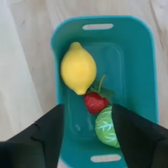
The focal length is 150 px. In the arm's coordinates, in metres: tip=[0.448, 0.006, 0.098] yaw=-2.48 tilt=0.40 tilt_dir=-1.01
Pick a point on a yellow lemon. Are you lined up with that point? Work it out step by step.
Yellow lemon: at (78, 68)
Spot straight below the gripper: (81, 103)
Error right in the image ≈ -0.006 m
Error up in the image ≈ 0.039 m
Image right, in the arm's axes = (cos(yaw), sin(yaw)) = (cos(-2.48), sin(-2.48)) = (-0.789, -0.614)
Image up, in the arm's axes = (-sin(yaw), cos(yaw)) = (0.614, -0.789)
Move = error right * image right + error up * image up = -0.006 * (-0.789, -0.614) + 0.039 * (0.614, -0.789) = (0.029, -0.027) m
New position = tip + move = (0.448, 0.006) + (0.029, -0.027) = (0.477, -0.021) m
Distance to move = sqrt(0.029^2 + (-0.027)^2) = 0.040 m
Lined up (within 0.02 m)? 0.040 >= 0.02, so no
